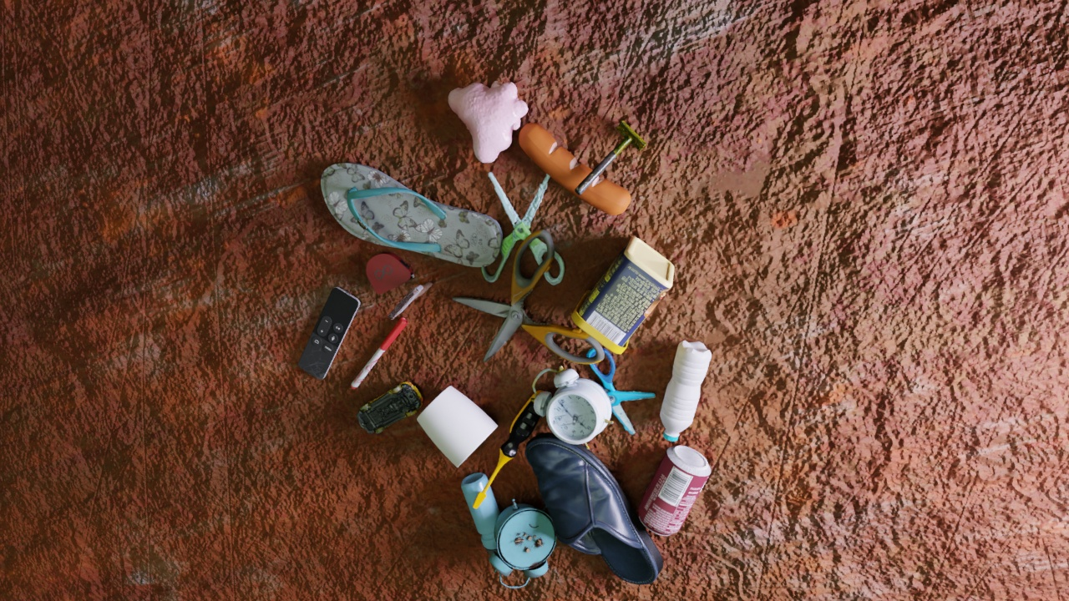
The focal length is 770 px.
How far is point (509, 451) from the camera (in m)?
1.060
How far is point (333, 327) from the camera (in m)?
1.117
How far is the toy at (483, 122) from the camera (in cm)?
95.6
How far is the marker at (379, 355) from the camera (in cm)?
111.0
